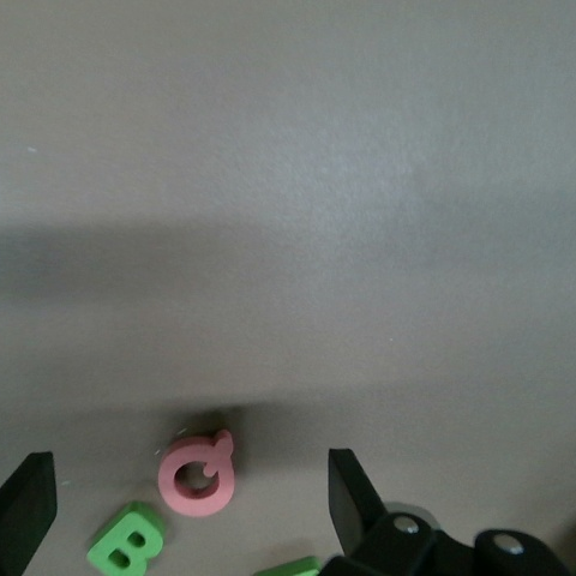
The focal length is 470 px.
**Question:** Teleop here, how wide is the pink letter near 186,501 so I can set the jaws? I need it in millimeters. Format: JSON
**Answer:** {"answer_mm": 31}

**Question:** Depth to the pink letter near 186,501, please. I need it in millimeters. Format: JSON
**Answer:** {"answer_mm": 194}

